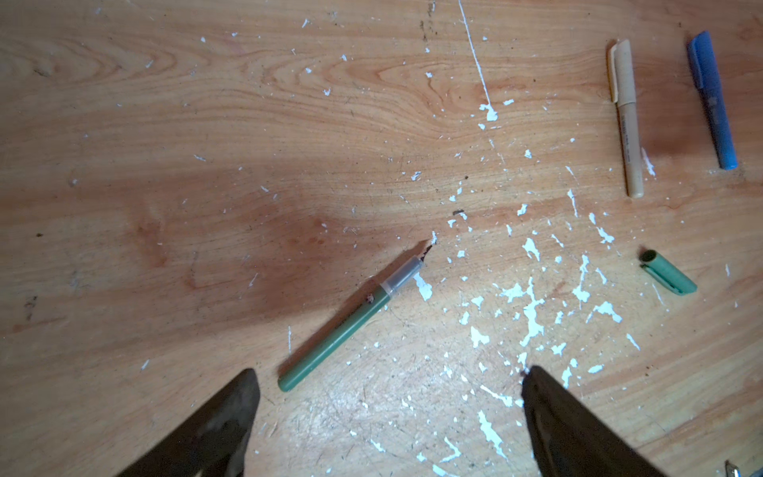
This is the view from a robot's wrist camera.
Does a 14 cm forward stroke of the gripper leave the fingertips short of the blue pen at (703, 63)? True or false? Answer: true
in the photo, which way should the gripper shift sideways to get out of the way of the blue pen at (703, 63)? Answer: left
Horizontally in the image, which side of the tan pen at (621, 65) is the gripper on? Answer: left
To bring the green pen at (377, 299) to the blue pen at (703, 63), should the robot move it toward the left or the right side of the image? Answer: right
